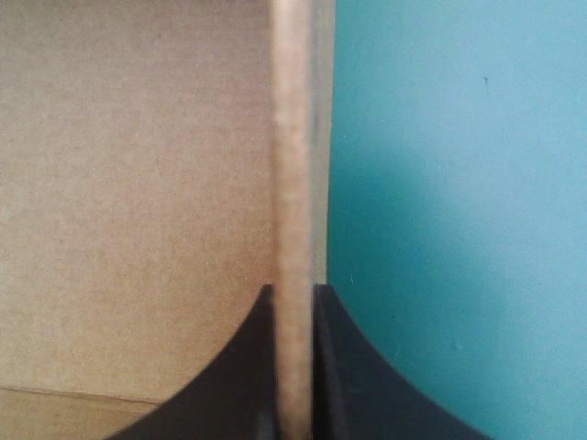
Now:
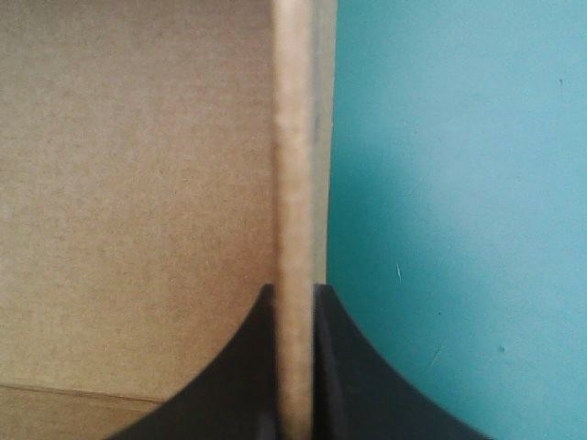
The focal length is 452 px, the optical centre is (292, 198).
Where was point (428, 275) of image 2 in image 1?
[380, 279]
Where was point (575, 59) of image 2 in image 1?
[496, 55]
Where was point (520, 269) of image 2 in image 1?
[465, 264]
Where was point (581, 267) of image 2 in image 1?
[523, 257]
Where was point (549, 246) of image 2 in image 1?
[491, 239]
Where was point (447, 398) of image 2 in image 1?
hidden
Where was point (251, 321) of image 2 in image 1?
on the gripper
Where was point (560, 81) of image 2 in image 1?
[484, 78]
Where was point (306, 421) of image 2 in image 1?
moved
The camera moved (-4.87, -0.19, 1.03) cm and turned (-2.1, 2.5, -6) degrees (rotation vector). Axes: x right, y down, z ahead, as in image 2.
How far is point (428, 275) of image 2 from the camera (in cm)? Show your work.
In image 1: (380, 279)
Lens distortion: small
With the camera's turn undone = (380, 279) rotated by (2.1, -2.5, 6) degrees = (351, 269)
Shift in x = 351 - 428 = -77 px
Pixels from centre = 351 - 292 = 59 px
Depth = (focal length * move right - pixels from centre * move ahead) / shift = (452 * (-4.87) - 59 * 1.03) / (-77) = (-2201.24 - 60.77) / (-77) = -2262.01 / (-77) = 29.4 cm
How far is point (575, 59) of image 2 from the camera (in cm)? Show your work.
In image 1: (496, 55)
Lens distortion: small
With the camera's turn undone = (496, 55) rotated by (2.1, -2.5, 6) degrees = (489, 61)
Shift in x = 489 - 575 = -86 px
Pixels from centre = 489 - 292 = 197 px
Depth = (focal length * move right - pixels from centre * move ahead) / shift = (452 * (-4.87) - 197 * 1.03) / (-86) = (-2201.24 - 202.91) / (-86) = -2404.15 / (-86) = 28.0 cm
